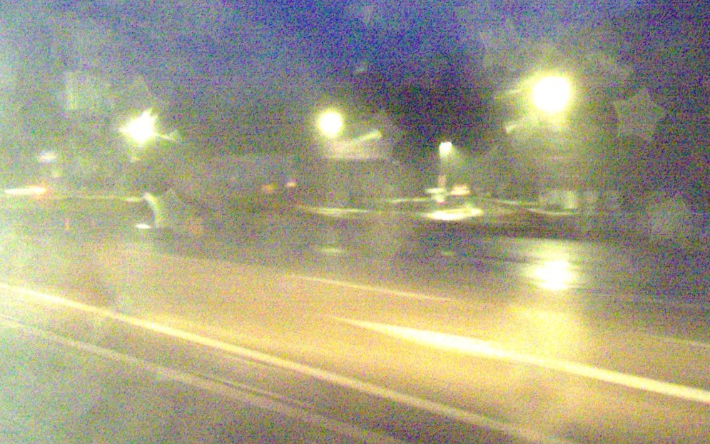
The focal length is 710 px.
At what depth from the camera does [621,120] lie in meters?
43.9

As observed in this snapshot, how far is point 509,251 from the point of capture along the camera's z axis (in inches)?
498

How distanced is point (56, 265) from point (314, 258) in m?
4.47

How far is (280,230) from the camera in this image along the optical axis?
19.5 meters

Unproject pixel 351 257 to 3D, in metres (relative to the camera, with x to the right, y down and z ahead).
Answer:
(-0.04, 0.59, 12.61)

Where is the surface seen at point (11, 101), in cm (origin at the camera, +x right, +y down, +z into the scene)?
(-2155, -745, 4680)

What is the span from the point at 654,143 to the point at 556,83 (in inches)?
708

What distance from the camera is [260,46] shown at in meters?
2.89

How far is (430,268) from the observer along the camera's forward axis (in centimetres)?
1070

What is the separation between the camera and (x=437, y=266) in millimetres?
10925

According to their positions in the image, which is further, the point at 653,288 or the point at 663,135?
the point at 663,135

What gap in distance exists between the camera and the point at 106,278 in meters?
11.1

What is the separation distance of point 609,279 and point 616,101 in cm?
3712

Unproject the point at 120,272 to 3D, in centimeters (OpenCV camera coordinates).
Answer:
(-366, 75, 1175)

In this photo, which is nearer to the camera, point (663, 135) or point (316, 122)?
point (316, 122)

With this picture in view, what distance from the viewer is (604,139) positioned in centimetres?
4120

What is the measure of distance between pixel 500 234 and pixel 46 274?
900 centimetres

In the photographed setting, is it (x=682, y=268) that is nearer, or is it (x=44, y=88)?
(x=682, y=268)

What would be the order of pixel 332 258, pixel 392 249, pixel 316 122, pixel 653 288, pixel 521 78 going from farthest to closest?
pixel 521 78, pixel 316 122, pixel 392 249, pixel 332 258, pixel 653 288

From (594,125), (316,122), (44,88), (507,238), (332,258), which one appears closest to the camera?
(332,258)

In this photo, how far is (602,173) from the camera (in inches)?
1695

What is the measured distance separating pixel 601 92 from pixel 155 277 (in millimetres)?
37566

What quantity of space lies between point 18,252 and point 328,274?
27.3 feet
